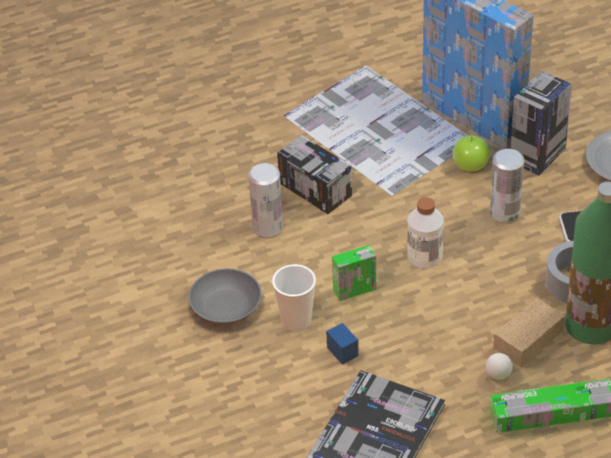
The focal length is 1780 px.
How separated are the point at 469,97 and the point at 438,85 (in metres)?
0.074

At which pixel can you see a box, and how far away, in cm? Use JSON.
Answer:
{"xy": [476, 62], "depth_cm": 316.2}

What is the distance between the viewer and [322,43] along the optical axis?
11.397 feet

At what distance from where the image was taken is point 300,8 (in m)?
3.552

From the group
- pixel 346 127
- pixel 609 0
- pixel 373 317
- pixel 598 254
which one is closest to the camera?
pixel 598 254

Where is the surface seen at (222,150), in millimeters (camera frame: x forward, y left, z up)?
(3265, 152, 144)

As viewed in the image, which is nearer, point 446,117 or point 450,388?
point 450,388

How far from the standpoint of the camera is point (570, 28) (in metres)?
3.479

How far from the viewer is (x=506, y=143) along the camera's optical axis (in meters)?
3.225

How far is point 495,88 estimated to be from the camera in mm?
3162

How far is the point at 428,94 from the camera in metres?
3.314

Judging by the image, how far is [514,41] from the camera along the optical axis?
10.041 feet

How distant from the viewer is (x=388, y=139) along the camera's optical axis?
3271 mm

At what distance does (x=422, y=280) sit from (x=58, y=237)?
2.116 ft

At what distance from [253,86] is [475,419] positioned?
2.944 ft

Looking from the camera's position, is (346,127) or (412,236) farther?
(346,127)

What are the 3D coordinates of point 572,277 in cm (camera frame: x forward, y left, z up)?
(283.8, -42.6, -7.7)

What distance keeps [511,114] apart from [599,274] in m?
0.493
